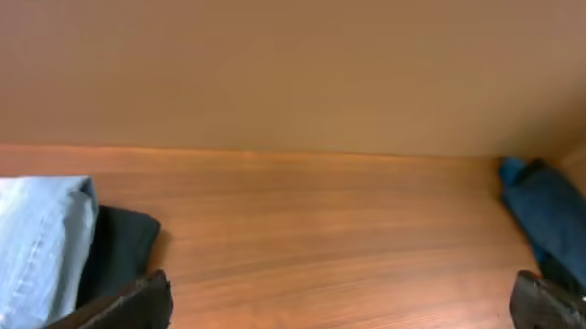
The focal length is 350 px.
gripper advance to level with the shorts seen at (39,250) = 21 cm
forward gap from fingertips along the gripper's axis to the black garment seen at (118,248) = 27 cm
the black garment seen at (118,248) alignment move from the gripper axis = Left: 28 cm, then down: 21 cm
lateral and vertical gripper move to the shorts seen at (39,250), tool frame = Left: 31 cm, then down: 16 cm
